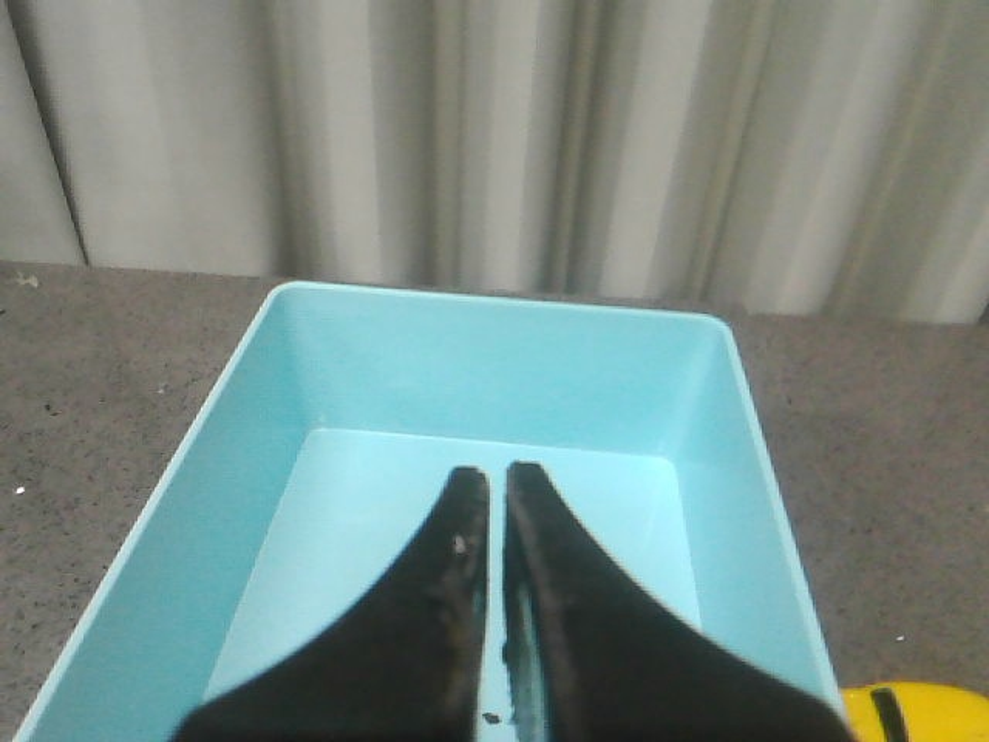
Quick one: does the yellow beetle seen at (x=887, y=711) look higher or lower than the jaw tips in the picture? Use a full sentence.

The yellow beetle seen at (x=887, y=711) is lower in the picture.

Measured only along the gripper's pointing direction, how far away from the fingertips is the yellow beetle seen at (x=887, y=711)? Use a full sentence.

Counting only the direction the gripper points, the yellow beetle seen at (x=887, y=711) is ahead of the jaw tips by 0.131 m.

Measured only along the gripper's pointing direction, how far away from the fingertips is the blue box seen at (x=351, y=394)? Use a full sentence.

Counting only the direction the gripper points, the blue box seen at (x=351, y=394) is ahead of the jaw tips by 0.298 m.

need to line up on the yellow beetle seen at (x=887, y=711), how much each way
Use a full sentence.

Aligning the claw with the yellow beetle seen at (x=887, y=711) in the gripper frame takes 0.155 m right and 0.169 m down.

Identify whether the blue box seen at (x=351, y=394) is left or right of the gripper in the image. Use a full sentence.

Horizontally, the blue box seen at (x=351, y=394) is offset from the gripper to the left.

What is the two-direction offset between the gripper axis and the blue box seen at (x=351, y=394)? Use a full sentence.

The alignment correction needed for the blue box seen at (x=351, y=394) in the tool frame is 0.077 m left and 0.109 m down.

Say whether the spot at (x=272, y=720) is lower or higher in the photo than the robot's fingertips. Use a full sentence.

The spot at (x=272, y=720) is lower in the photo.

